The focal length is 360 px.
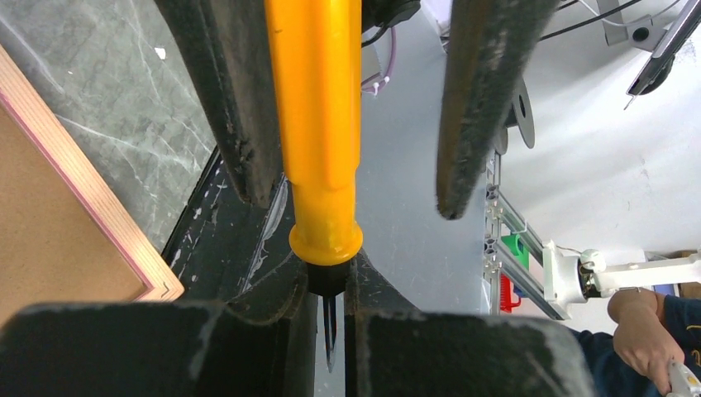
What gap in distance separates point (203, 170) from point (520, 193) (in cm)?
120.0

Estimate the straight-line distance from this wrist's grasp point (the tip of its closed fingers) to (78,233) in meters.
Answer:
0.174

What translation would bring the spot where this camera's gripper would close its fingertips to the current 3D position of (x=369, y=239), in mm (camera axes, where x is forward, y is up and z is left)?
(279, -29, -30)

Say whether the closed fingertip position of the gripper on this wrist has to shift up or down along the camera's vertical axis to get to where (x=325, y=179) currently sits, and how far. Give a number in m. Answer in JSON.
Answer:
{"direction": "up", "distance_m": 0.022}

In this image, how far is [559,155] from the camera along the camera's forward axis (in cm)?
108.0

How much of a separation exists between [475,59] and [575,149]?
1.193 m

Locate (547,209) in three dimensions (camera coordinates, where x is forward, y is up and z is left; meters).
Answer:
(1.299, -0.033, -0.726)

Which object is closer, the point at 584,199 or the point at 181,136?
the point at 181,136

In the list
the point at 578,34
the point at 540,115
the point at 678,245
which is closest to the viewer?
the point at 578,34

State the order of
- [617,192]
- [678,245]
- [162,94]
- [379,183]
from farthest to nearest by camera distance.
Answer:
1. [678,245]
2. [617,192]
3. [379,183]
4. [162,94]

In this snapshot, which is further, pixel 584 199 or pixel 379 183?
pixel 584 199

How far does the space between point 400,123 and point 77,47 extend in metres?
0.392

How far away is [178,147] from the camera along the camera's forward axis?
0.284 metres

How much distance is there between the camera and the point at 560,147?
1.052 meters

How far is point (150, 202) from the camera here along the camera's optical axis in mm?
261

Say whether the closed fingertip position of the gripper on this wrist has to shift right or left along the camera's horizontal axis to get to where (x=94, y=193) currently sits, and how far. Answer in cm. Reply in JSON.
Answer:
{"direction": "left", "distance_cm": 15.3}

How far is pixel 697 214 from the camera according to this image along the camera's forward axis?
116.3 cm

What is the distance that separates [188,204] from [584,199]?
4.340 ft

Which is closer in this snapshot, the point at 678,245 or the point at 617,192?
the point at 617,192

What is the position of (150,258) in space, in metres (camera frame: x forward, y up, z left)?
(0.235, -0.038, 0.132)

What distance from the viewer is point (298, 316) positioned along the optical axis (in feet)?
0.228

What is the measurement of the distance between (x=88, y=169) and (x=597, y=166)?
1269mm

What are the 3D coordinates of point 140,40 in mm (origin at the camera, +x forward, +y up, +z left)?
(278, 126, 164)

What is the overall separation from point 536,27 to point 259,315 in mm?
70

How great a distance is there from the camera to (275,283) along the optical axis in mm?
93

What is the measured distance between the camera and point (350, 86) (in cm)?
6.9

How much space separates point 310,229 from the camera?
0.087m
